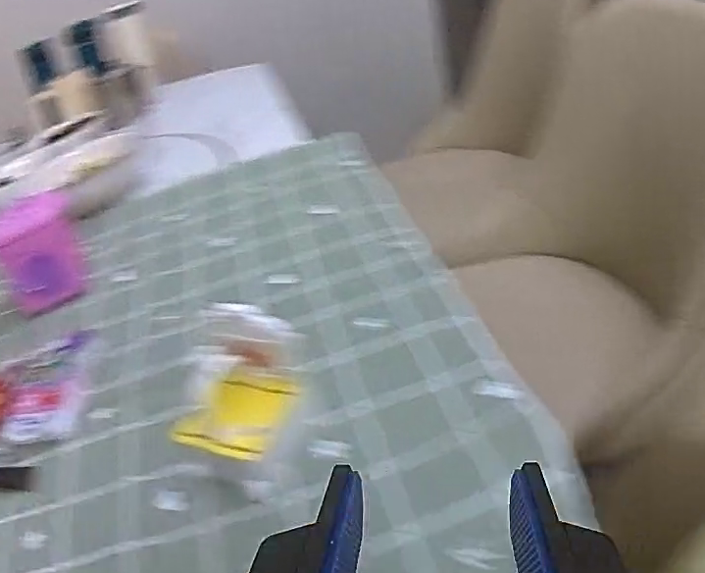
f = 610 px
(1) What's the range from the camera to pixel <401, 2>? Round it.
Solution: The camera sees pixel <401, 2> at a depth of 200 centimetres.
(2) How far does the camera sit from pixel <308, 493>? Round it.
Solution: The z-distance from the camera to pixel <308, 493> is 30 centimetres.
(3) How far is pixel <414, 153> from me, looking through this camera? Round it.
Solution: The estimated depth of pixel <414, 153> from the camera is 149 centimetres.
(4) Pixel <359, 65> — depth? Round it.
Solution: Pixel <359, 65> appears at a camera distance of 210 centimetres.
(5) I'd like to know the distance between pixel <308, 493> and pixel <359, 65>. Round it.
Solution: The direct distance between pixel <308, 493> and pixel <359, 65> works out to 201 centimetres.
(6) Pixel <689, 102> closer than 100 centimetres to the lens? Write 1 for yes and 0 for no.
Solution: 1
